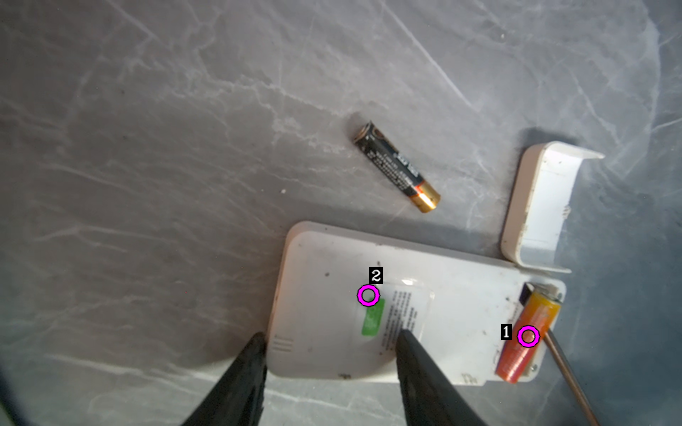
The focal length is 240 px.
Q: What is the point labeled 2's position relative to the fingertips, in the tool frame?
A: Roughly 1.4 centimetres right, 2.1 centimetres up and 0.4 centimetres forward.
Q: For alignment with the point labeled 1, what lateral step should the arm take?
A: 8.9 centimetres right, approximately.
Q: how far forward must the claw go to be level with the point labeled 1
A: 1.0 centimetres.
